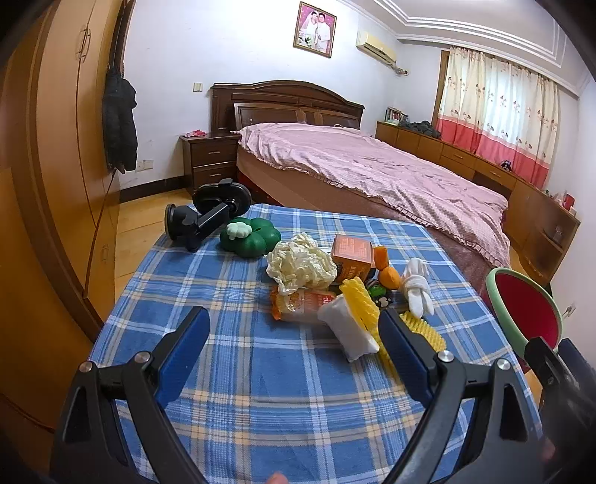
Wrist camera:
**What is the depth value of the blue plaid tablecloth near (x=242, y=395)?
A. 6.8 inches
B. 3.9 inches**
A. 6.8 inches

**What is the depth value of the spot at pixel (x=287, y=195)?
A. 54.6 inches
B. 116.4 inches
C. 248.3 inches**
A. 54.6 inches

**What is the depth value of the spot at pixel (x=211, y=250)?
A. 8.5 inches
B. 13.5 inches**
B. 13.5 inches

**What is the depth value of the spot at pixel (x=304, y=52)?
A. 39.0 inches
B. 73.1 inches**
B. 73.1 inches

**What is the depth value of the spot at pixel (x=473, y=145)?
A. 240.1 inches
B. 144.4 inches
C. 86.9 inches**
C. 86.9 inches

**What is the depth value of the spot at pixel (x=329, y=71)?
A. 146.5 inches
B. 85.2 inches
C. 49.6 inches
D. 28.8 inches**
B. 85.2 inches

